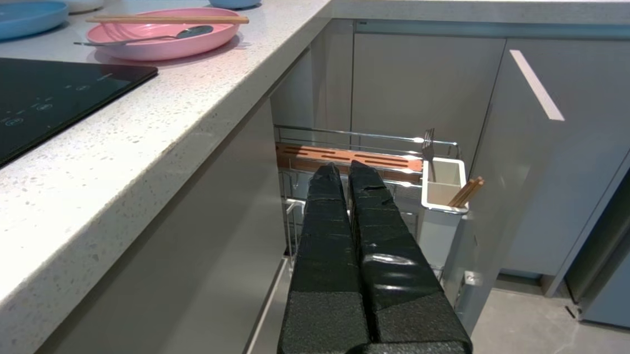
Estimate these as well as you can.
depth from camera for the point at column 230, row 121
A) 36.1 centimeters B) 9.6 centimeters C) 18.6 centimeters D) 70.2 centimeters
A) 36.1 centimeters
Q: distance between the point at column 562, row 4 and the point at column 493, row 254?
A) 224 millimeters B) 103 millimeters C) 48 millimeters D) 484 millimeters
D) 484 millimeters
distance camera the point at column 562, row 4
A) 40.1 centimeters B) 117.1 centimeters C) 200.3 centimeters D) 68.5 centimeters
D) 68.5 centimeters
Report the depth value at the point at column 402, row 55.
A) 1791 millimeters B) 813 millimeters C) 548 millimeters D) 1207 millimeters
B) 813 millimeters
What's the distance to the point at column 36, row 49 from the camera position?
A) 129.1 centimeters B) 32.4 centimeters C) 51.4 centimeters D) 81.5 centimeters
C) 51.4 centimeters
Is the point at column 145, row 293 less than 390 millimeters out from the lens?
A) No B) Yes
B) Yes
